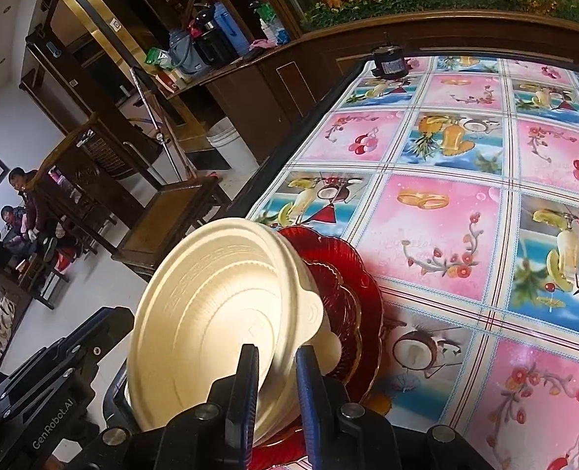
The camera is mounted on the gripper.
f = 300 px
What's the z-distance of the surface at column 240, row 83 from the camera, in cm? 146.3 centimeters.
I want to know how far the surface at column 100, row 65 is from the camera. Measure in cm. 358.3 centimeters.
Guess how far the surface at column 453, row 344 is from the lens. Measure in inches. 7.3 inches.
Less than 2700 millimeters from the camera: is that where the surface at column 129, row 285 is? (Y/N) Y.
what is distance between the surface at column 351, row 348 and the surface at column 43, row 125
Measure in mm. 5177 millimeters.
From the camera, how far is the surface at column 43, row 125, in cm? 326.9 centimeters.
